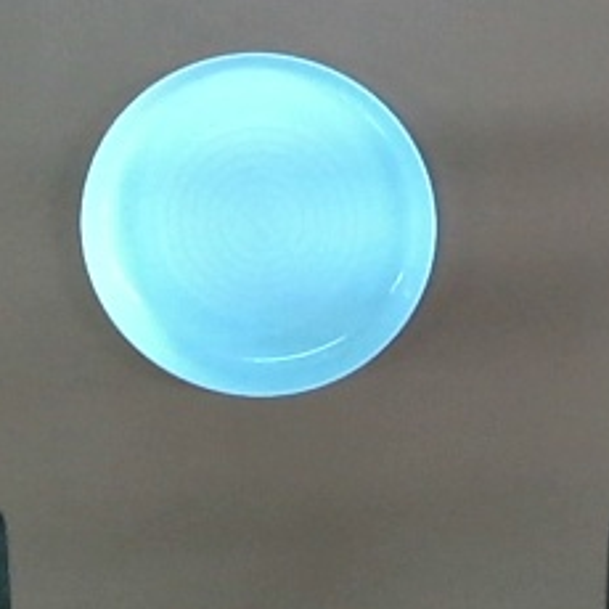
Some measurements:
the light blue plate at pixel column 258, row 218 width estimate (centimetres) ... 18
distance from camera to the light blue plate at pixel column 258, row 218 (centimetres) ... 55
